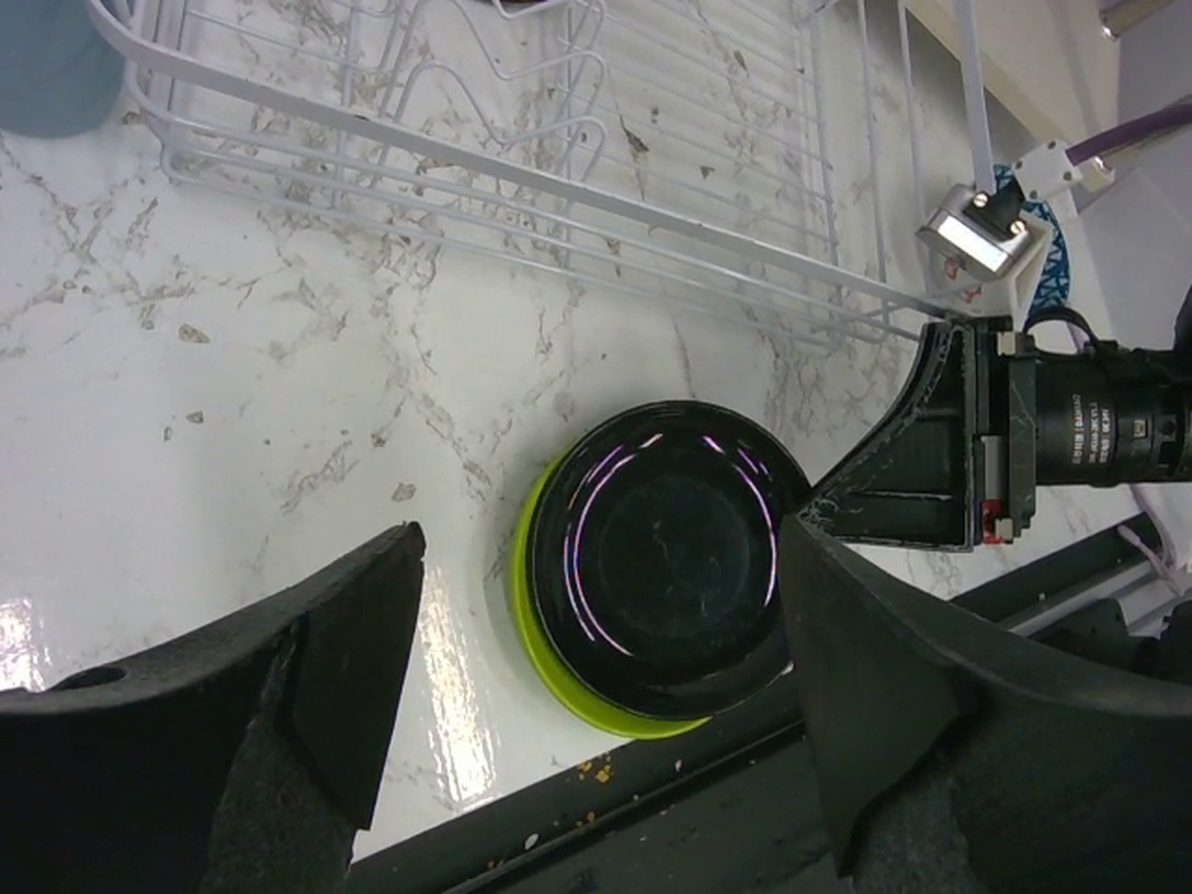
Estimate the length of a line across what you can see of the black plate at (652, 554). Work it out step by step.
Physical size ~ 14.5 cm
Edge pixels: (645, 714), (682, 404)
Size in pixels = sqrt((682 - 645)**2 + (714 - 404)**2) = 312 px
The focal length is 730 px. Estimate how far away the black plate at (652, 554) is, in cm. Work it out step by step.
Depth = focal length * physical size / size in pixels = 730 * 14.5 / 312 = 33.9 cm
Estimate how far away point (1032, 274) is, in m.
0.31
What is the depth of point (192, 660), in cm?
8.0
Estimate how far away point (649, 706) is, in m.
0.33
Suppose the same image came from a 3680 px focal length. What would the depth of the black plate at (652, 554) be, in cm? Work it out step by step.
Depth = focal length * physical size / size in pixels = 3680 * 14.5 / 312 = 171.0 cm
